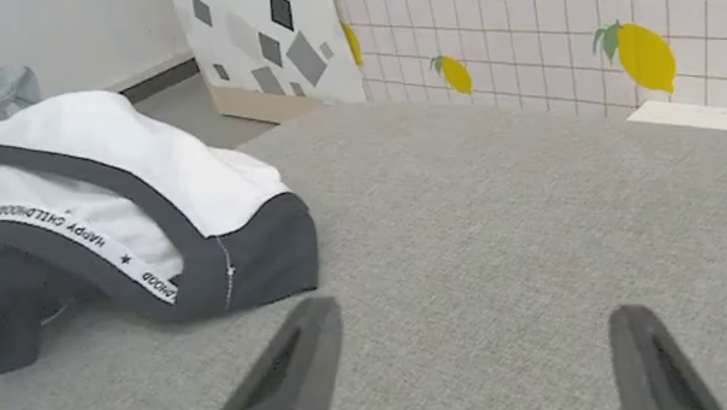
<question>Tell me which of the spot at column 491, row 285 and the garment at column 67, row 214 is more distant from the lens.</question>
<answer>the garment at column 67, row 214</answer>
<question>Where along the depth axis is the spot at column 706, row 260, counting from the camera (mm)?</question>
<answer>Close to 269 millimetres.</answer>
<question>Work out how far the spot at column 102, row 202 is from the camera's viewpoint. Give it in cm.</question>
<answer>Close to 35.5 centimetres.</answer>
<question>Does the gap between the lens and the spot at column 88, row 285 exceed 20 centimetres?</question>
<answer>Yep.</answer>
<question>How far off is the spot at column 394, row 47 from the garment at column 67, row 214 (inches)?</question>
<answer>Estimated: 37.5 inches.</answer>
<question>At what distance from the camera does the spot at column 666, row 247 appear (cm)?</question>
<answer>About 28.4 centimetres.</answer>
